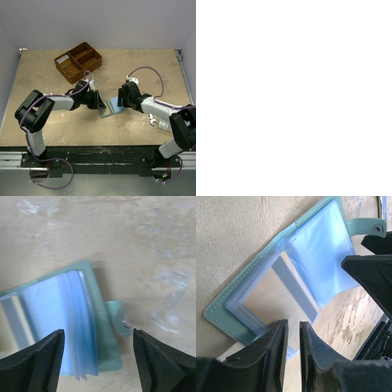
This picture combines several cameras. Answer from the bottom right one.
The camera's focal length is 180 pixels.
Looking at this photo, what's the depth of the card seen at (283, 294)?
15.0cm.
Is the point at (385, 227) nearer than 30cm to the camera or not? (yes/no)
Yes.
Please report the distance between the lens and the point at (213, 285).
12.1cm.
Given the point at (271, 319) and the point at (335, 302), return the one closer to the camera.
The point at (271, 319).
